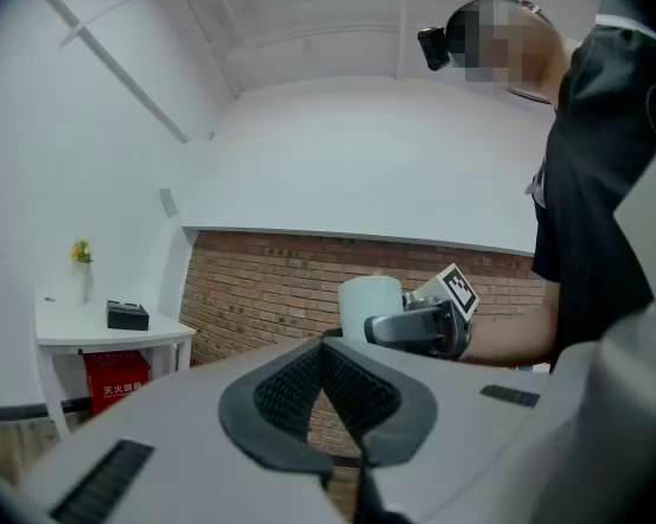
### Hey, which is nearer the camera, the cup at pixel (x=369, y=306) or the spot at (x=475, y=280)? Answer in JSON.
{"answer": "cup at pixel (x=369, y=306)"}

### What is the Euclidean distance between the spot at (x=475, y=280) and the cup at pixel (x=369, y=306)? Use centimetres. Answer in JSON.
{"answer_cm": 110.9}

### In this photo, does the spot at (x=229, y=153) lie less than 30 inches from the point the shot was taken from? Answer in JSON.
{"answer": false}

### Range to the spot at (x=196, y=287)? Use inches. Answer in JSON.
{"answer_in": 45.6}

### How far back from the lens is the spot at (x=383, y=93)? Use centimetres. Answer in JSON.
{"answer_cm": 112.6}

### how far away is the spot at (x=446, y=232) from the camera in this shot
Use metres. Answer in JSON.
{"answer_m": 0.842}

